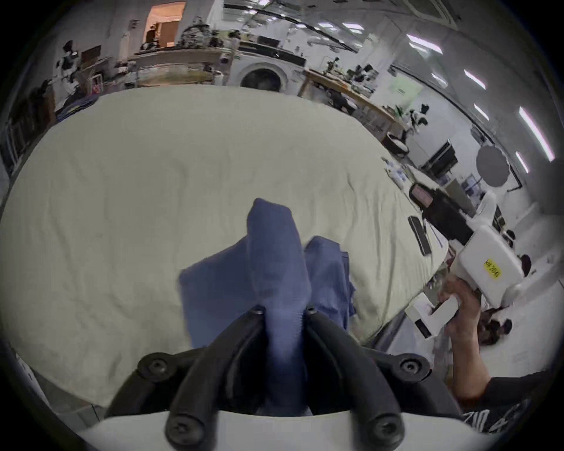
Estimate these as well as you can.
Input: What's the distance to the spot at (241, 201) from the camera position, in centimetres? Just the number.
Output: 30.8
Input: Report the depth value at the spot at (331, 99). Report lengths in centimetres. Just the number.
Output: 343.8
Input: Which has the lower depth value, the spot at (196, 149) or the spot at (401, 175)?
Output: spot at (196, 149)
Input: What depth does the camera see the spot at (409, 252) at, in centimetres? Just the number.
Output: 42.6
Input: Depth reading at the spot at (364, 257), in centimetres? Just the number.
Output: 34.9
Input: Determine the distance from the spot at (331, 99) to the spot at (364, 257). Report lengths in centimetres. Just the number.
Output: 470.6
